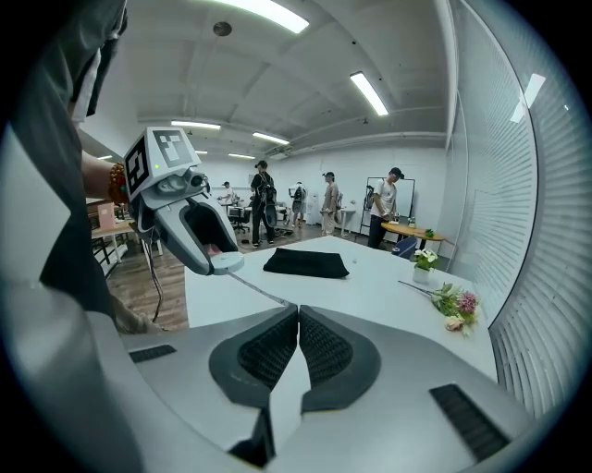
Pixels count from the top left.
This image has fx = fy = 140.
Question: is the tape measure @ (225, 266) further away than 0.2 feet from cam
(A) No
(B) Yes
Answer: (B)

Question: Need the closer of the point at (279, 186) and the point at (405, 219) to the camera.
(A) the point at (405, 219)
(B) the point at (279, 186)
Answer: (A)

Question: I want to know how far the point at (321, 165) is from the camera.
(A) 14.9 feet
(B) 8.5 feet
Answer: (A)

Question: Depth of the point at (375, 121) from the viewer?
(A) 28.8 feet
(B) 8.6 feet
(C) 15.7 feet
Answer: (B)

